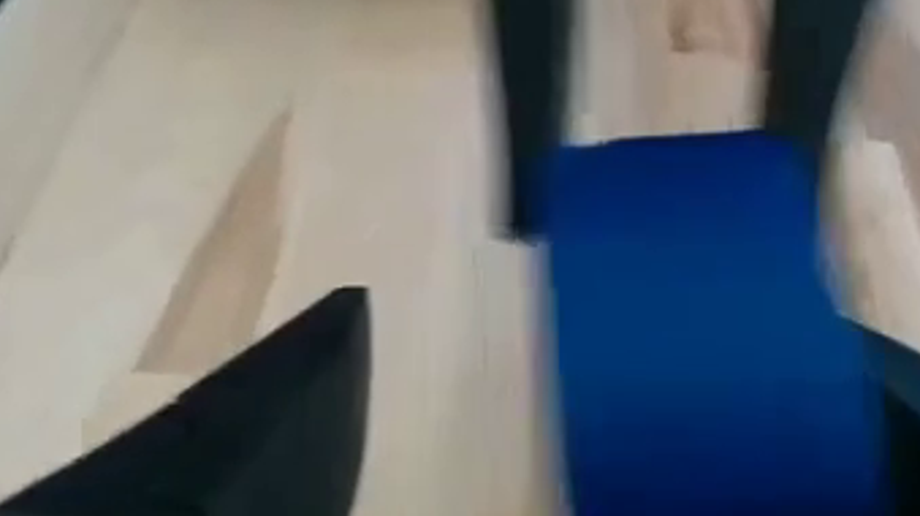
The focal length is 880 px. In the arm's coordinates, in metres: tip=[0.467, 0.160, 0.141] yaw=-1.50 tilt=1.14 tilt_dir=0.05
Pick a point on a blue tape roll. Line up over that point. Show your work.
Blue tape roll: at (717, 395)
Where the gripper would land: (577, 316)
Error right in the image ~ 0.006 m
Error up in the image ~ -0.027 m
Image right, in the arm's axes = (cos(yaw), sin(yaw)) = (cos(-1.50), sin(-1.50)) = (0.071, -0.997)
Image up, in the arm's axes = (-sin(yaw), cos(yaw)) = (0.997, 0.071)
Move = error right * image right + error up * image up = 0.006 * (0.071, -0.997) + (-0.027) * (0.997, 0.071) = (-0.026, -0.008) m
Target = tip + move = (0.467, 0.160) + (-0.026, -0.008) = (0.441, 0.152) m
Distance to move = sqrt((-0.026)**2 + (-0.008)**2) = 0.027 m
Lined up before the move (within 0.02 m)? 0.027 >= 0.02, so no
